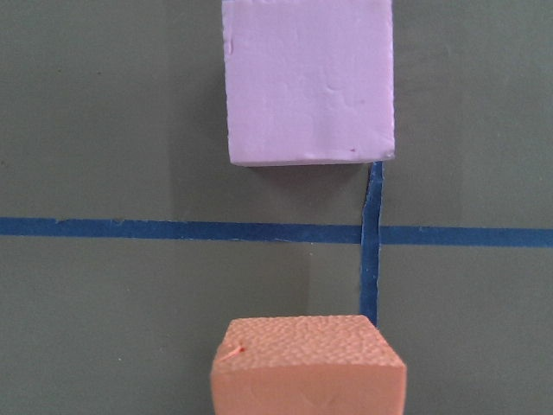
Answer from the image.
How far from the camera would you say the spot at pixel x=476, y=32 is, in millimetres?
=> 202 millimetres or so.
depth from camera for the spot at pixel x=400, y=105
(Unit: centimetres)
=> 20.5 centimetres from the camera.
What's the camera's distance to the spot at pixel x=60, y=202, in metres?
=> Roughly 0.211 metres from the viewpoint.
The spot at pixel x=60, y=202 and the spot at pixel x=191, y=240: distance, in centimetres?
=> Around 7.1 centimetres, point to point.
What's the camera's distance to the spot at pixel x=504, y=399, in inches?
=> 8.4 inches.
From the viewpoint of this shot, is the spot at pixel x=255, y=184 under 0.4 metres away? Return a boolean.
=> true
